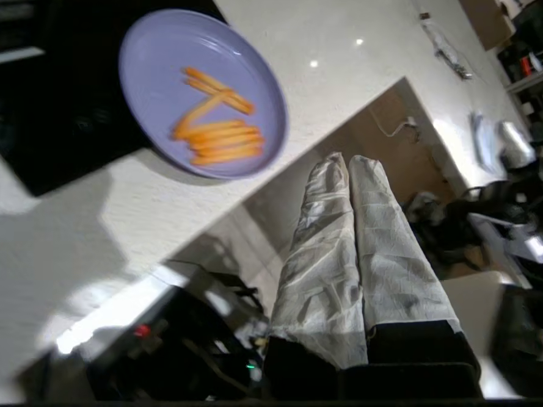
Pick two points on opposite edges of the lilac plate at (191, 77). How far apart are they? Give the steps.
Actual size: about 19.6 cm
Endpoints: (149, 14), (255, 173)
Size in pixels = sqrt((255 - 149)^2 + (173 - 14)^2) = 191 px
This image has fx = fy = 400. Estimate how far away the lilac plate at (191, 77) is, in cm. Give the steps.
Depth = focal length * actual size / size in pixels = 400 * 19.6 / 191 = 41.0 cm
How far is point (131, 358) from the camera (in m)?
0.89
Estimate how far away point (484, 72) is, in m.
1.13
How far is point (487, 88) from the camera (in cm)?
110.7
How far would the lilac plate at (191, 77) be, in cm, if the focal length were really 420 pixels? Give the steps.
Depth = focal length * actual size / size in pixels = 420 * 19.6 / 191 = 43.1 cm
